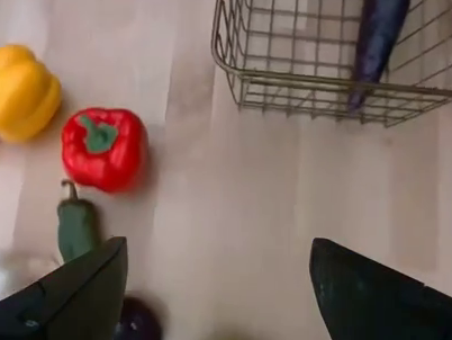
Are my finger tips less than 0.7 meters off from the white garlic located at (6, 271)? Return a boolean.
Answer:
True
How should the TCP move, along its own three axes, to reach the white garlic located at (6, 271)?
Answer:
0.172 meters to the left; 0.121 meters down; 0.180 meters forward
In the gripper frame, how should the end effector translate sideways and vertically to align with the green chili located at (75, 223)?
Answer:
0.114 meters to the left; 0.086 meters down
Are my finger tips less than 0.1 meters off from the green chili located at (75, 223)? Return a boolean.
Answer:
False
